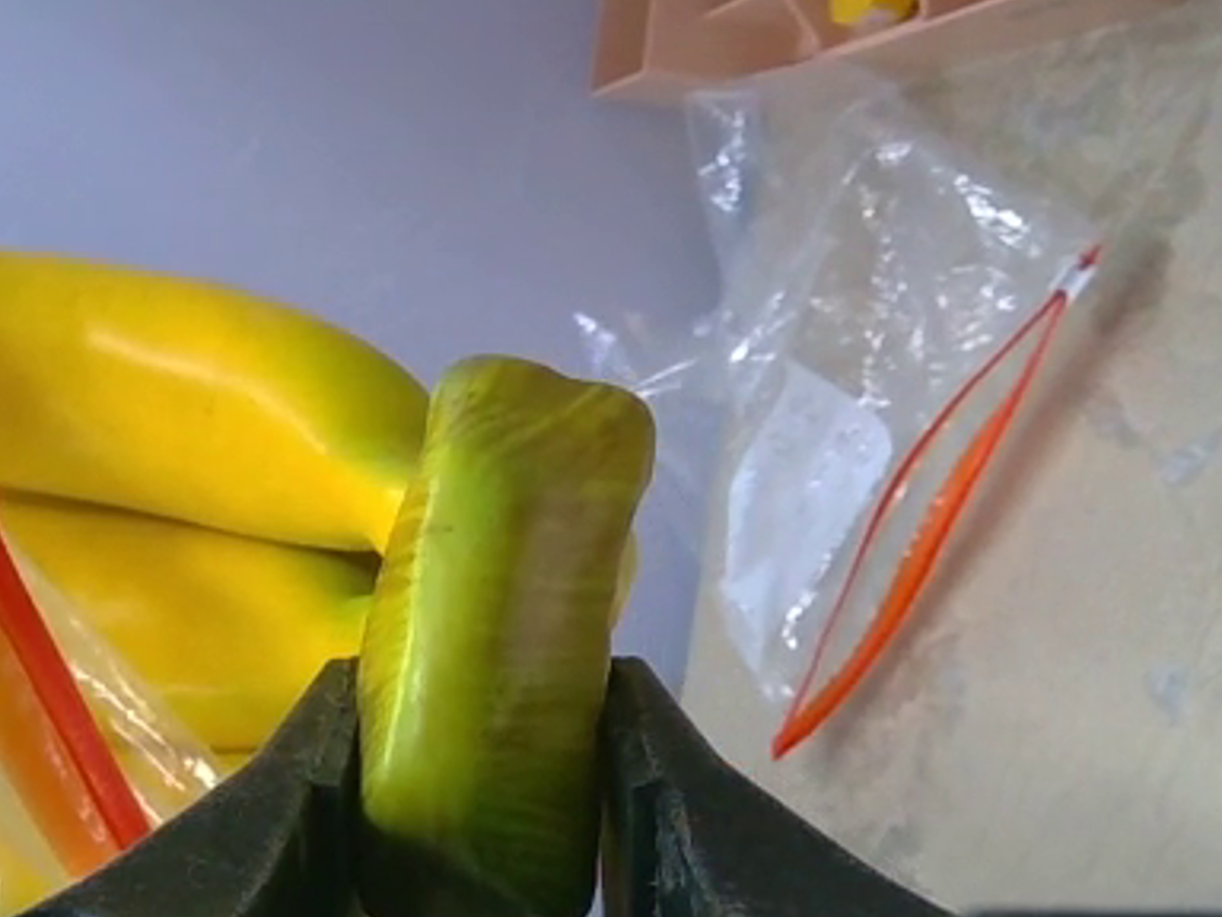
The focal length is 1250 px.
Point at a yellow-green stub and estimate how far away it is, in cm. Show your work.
Position in the image: (488, 628)
Edge pixels: (363, 634), (606, 667)
Size in the image = √((606 − 363)² + (667 − 634)²) = 245 px
True size ≈ 2.4 cm
Distance = focal length × true size ÷ size in the image = 1250 × 2.4 ÷ 245 = 12.2 cm
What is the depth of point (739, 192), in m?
0.53
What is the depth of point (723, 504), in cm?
55.8
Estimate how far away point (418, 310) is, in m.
0.68
